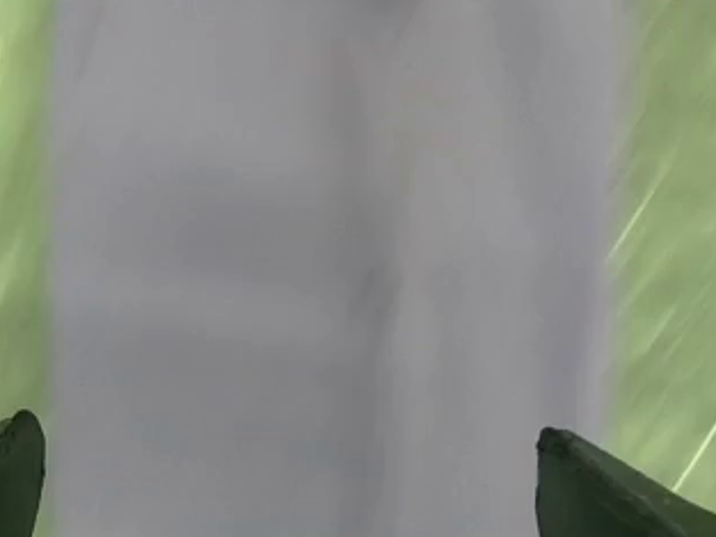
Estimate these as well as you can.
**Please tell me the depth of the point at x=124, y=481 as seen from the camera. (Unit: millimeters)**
around 308 millimetres

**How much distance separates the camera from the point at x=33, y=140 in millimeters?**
around 279 millimetres

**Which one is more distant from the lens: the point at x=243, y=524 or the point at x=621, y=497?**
the point at x=243, y=524

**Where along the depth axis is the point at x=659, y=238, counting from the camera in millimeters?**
around 373 millimetres

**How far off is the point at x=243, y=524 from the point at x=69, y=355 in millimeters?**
around 92 millimetres

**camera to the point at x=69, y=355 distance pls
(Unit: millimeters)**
around 293 millimetres

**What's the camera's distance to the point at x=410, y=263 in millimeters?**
around 331 millimetres

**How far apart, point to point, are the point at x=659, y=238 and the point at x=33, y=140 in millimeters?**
around 245 millimetres

